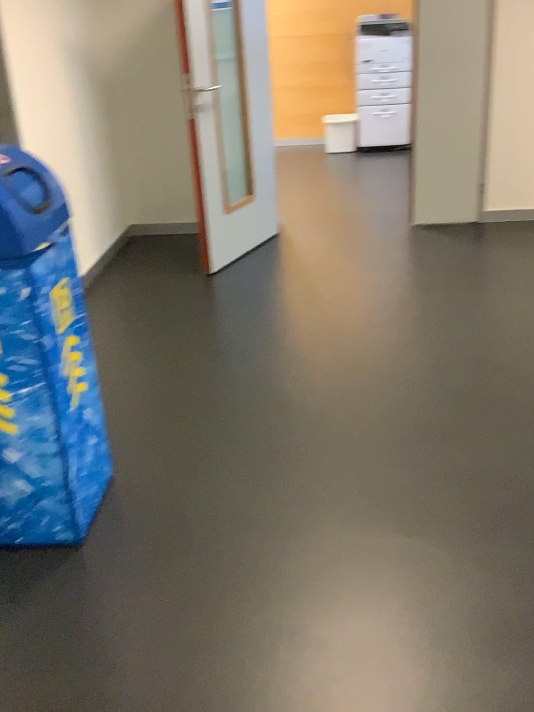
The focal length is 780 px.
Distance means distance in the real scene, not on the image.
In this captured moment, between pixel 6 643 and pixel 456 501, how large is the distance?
1.31 meters

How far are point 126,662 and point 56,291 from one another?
1.00 meters

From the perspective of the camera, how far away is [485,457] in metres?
2.56

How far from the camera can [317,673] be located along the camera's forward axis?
1.81 meters

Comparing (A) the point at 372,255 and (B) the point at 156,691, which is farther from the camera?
(A) the point at 372,255

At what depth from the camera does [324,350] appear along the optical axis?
3423mm

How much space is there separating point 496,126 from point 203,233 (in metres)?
2.01

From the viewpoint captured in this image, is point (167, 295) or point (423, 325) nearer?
point (423, 325)

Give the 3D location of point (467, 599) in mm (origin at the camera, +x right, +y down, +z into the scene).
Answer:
(508, 616, 1980)

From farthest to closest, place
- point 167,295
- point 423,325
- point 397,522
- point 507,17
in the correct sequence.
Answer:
point 507,17 → point 167,295 → point 423,325 → point 397,522

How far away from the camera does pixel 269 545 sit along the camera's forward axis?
88.5 inches

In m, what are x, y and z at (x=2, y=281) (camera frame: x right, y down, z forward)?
(-0.66, -0.19, 1.95)

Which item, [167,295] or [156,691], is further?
[167,295]

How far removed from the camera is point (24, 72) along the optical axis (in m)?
3.71

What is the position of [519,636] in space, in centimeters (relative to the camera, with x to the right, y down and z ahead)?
(60, 66, 185)

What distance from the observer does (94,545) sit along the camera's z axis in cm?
231

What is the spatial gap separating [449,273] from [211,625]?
2763 mm

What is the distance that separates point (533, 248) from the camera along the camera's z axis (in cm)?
450

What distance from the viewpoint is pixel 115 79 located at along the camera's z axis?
4863mm

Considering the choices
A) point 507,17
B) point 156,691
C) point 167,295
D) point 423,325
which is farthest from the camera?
point 507,17

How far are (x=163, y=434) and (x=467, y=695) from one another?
1.48 metres

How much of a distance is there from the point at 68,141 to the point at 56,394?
2.54 m

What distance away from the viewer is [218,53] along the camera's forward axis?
14.5 ft
